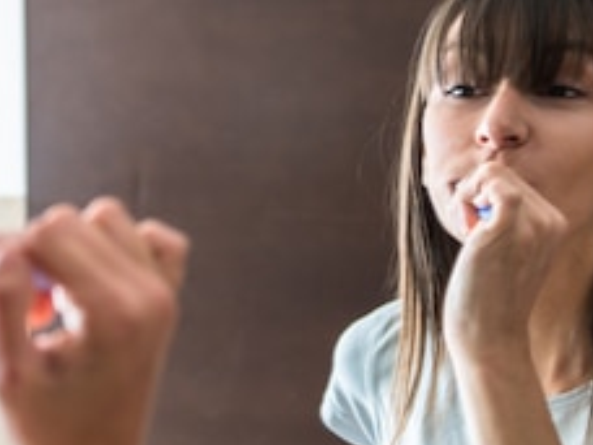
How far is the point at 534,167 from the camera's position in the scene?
2.36 ft

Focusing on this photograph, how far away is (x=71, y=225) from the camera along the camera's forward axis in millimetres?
540

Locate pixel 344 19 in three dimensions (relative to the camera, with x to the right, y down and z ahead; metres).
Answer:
(0.02, -0.10, 0.77)

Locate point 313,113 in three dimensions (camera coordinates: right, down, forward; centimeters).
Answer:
(1, -5, 78)

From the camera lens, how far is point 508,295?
720 millimetres

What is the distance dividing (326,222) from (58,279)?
0.26 metres

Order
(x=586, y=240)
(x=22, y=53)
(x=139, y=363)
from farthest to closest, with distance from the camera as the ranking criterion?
1. (x=22, y=53)
2. (x=586, y=240)
3. (x=139, y=363)

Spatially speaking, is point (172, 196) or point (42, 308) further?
point (172, 196)

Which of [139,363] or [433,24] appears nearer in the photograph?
[139,363]

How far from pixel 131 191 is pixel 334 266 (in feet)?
0.39

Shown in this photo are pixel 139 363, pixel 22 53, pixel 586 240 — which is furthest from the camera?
pixel 22 53

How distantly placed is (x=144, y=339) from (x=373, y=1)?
276mm

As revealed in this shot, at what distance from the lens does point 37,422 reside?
562 mm

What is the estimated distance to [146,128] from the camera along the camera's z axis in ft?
2.69

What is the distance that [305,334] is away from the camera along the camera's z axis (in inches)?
31.2

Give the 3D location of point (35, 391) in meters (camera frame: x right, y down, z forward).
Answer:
(-0.09, 0.06, 0.56)

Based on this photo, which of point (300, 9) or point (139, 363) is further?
point (300, 9)

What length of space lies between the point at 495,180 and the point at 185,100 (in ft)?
0.57

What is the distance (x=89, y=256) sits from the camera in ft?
1.77

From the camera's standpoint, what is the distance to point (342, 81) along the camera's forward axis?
0.77 meters

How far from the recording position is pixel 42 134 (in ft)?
2.80

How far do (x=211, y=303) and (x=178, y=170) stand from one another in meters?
0.07

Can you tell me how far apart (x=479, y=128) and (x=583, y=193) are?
6 cm
